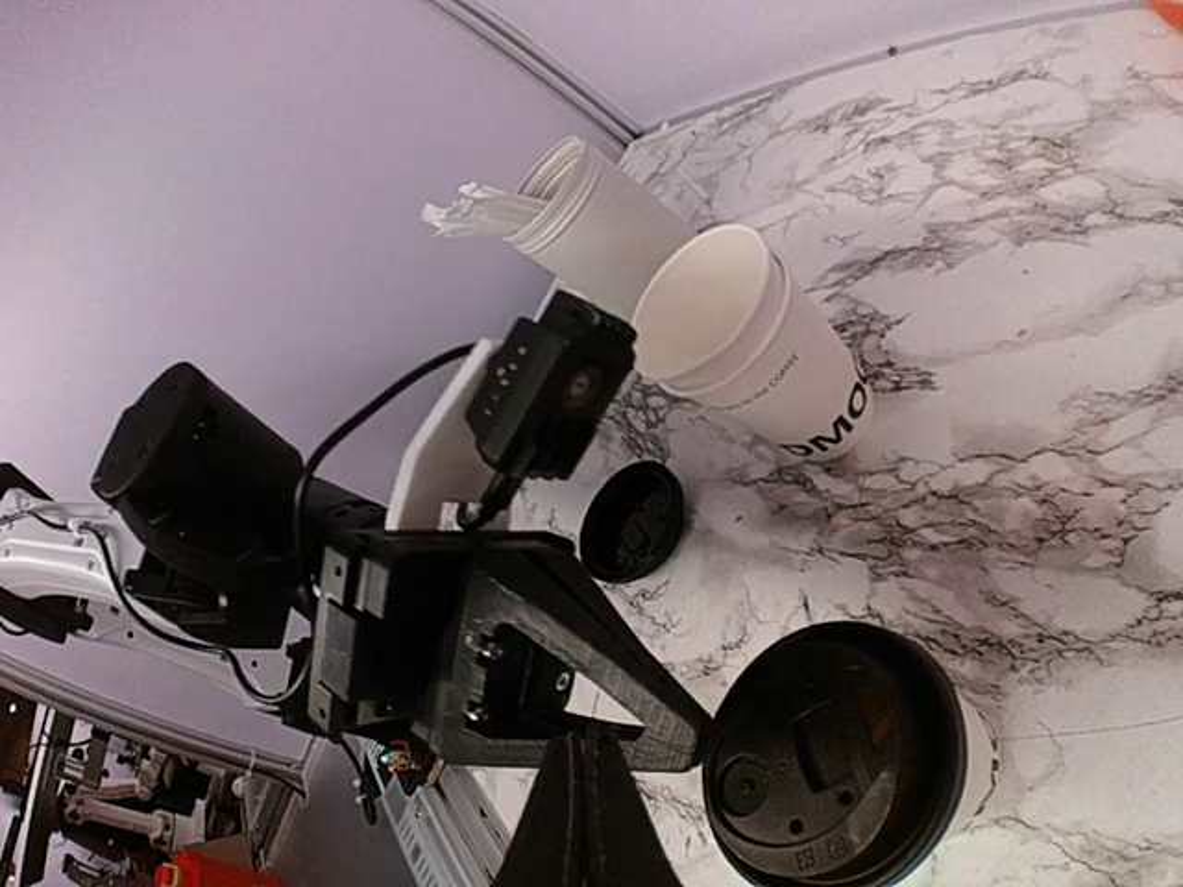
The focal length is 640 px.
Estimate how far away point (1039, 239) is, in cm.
28.0
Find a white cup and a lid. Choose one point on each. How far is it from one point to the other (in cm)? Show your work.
White cup: pixel (601, 235), depth ≈ 46.6 cm
Lid: pixel (634, 525), depth ≈ 44.5 cm
Offset across the image ≈ 21.6 cm
Depth offset = 46.6 − 44.5 = 2.1 cm
Straight-line distance = √(offset across the image² + depth offset²) = √(21.6² + 2.1²) = 21.7 cm
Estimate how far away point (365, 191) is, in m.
0.705
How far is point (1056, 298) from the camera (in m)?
0.262
